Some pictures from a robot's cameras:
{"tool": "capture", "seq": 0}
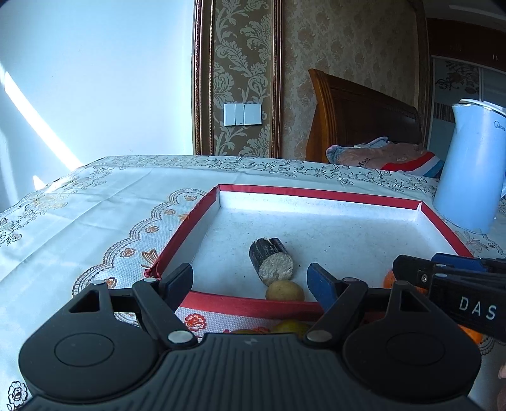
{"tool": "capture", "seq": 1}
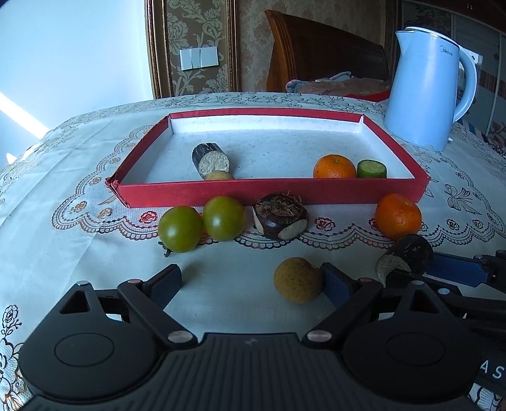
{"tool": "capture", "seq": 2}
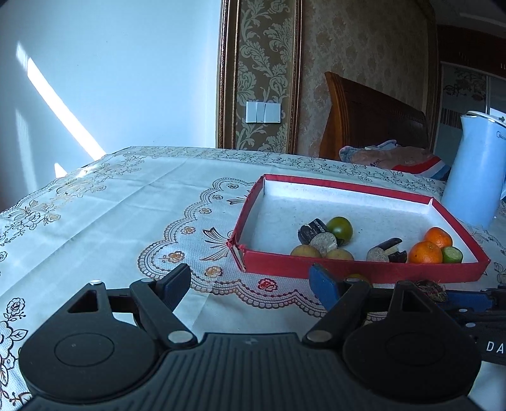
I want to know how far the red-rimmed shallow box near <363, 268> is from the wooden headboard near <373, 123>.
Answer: approx. 144.6 cm
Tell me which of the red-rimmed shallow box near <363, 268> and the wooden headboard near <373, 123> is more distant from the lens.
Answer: the wooden headboard
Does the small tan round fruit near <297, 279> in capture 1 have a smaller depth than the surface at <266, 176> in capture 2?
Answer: yes
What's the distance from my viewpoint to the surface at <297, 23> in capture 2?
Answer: approx. 82.6 cm
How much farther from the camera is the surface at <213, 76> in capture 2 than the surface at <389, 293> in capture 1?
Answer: 69.1 cm
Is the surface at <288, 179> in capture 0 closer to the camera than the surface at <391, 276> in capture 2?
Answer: no
